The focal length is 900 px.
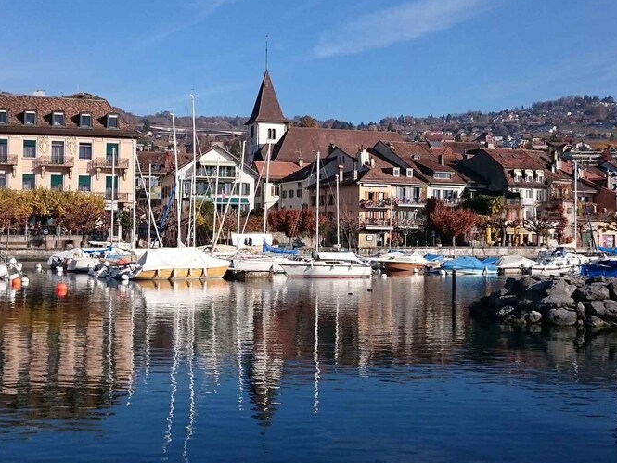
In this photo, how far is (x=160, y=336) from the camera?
30445 millimetres

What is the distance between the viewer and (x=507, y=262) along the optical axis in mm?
78637

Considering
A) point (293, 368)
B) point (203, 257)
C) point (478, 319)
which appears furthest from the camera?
point (203, 257)

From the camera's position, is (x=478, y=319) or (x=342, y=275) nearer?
(x=478, y=319)

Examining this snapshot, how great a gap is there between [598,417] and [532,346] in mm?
10214

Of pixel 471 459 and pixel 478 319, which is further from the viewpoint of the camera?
pixel 478 319

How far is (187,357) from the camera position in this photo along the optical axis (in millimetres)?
25724

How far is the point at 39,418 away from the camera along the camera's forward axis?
58.5 feet

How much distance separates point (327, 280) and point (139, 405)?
43.7 meters

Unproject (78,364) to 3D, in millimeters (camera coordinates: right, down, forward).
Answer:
(-6202, 3576, 24200)

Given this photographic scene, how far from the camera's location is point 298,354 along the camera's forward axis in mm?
26737

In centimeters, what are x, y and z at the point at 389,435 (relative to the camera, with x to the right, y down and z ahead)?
(152, 385, 1702)

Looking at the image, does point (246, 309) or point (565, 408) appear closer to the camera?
point (565, 408)

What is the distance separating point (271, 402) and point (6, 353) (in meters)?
9.81

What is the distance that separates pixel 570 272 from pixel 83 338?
167 ft

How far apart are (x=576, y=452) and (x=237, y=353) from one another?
41.1 feet

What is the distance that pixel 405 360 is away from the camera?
84.8 feet

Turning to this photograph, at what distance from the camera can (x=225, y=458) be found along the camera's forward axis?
15.4m

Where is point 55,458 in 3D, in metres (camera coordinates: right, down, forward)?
(-4.28, 3.84, 15.20)

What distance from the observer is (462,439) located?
55.5 feet

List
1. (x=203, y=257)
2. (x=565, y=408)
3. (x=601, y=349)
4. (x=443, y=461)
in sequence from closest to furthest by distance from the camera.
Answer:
(x=443, y=461) → (x=565, y=408) → (x=601, y=349) → (x=203, y=257)

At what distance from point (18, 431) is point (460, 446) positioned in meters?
8.23

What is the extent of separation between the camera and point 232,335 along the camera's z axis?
3101cm
